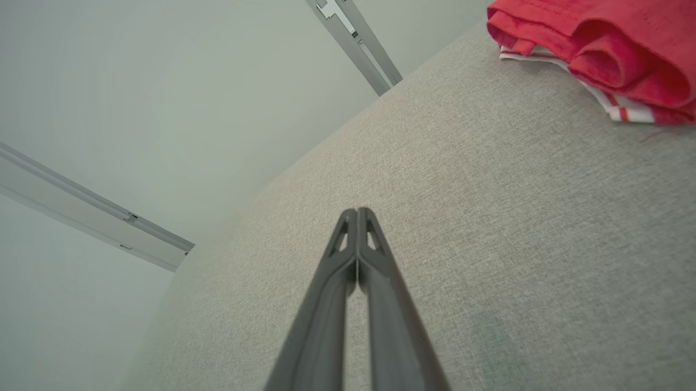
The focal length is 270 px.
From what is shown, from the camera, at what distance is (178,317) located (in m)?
0.429

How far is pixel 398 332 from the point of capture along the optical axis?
60 millimetres

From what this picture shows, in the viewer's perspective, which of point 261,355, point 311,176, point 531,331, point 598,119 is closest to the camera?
point 531,331

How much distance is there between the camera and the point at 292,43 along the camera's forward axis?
0.642m

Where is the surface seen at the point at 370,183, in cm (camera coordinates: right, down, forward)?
(2.4, -1.0, 27.7)

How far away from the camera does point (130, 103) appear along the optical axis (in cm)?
71.1

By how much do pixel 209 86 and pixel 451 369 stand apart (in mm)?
789

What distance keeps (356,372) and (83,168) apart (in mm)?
1112

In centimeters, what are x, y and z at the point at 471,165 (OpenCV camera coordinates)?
(9.6, -2.2, 20.7)

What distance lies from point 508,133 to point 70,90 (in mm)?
1003

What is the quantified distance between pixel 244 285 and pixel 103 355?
0.834 metres

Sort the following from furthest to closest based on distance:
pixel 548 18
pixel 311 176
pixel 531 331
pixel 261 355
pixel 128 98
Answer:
pixel 128 98 → pixel 311 176 → pixel 261 355 → pixel 548 18 → pixel 531 331

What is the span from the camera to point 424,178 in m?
0.231

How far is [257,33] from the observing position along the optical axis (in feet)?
2.041

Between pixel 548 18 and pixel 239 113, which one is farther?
pixel 239 113

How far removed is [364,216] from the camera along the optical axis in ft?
0.327

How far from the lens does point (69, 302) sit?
770 mm

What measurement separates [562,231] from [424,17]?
633 mm

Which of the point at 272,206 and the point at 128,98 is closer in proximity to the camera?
the point at 272,206

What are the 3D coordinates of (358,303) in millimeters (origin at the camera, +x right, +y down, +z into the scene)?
(9, 84, 203)

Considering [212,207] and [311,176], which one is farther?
[212,207]

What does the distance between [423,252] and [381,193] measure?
0.262ft

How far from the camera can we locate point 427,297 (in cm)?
17.4
